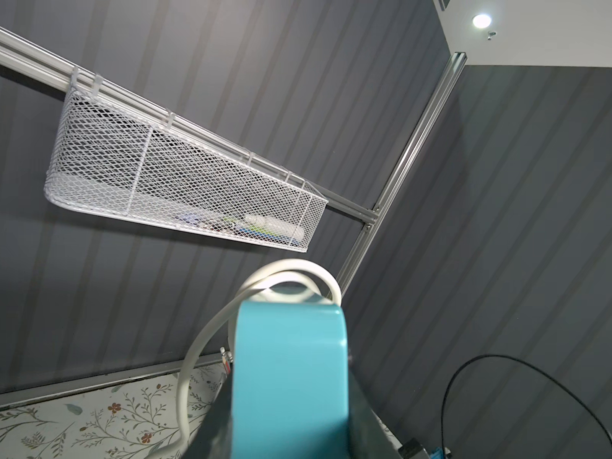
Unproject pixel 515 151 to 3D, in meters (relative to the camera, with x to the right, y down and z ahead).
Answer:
(0.509, -0.180, 0.671)

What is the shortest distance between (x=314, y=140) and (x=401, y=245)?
42.8 cm

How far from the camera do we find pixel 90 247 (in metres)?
0.374

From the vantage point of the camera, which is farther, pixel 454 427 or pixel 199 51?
pixel 454 427

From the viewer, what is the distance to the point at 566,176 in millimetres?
607

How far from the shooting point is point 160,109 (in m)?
0.335

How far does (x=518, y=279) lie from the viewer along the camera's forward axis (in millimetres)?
629

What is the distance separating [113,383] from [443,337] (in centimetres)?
75.8

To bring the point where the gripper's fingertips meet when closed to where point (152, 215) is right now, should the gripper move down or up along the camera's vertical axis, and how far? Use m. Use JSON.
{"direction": "up", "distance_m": 0.065}

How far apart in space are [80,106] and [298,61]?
0.350 meters

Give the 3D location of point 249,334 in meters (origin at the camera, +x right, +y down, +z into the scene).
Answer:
(-0.016, 0.027, 0.069)

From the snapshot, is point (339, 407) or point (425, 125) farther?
point (425, 125)

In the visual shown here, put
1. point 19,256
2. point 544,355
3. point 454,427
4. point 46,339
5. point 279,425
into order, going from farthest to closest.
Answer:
point 454,427, point 544,355, point 46,339, point 19,256, point 279,425

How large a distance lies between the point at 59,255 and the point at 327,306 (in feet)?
1.512

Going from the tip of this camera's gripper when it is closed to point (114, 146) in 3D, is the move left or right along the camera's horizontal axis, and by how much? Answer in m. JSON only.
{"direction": "left", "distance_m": 0.215}

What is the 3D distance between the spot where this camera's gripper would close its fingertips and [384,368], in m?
0.799

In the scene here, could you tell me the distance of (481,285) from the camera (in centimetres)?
66.9

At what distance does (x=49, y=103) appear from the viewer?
0.283 meters

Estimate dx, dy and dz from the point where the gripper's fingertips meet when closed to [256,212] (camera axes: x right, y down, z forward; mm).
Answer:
(-87, -81, 378)

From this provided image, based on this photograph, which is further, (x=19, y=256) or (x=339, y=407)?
(x=19, y=256)

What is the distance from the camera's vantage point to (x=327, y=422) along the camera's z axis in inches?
2.72

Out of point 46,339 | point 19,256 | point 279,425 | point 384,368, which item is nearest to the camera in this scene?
point 279,425

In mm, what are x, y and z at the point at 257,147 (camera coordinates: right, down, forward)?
(-94, -146, 484)

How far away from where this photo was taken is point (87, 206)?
24.5cm

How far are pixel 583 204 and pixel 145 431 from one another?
94.1 centimetres

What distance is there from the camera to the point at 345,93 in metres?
0.571

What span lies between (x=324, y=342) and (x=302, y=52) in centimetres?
51.2
